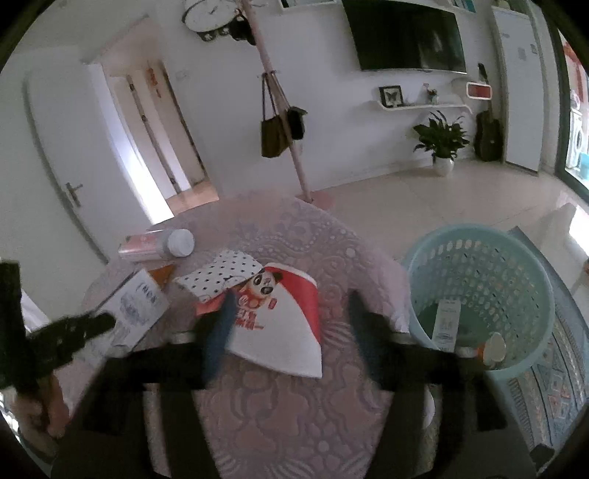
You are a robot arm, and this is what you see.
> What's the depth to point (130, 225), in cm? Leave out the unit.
148.9
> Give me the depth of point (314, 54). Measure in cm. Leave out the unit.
115.1
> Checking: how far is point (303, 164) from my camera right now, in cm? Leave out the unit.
167.8
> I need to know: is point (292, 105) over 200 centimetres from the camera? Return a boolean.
False
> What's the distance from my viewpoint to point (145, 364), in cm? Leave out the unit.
5.7
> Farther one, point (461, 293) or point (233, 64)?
point (233, 64)
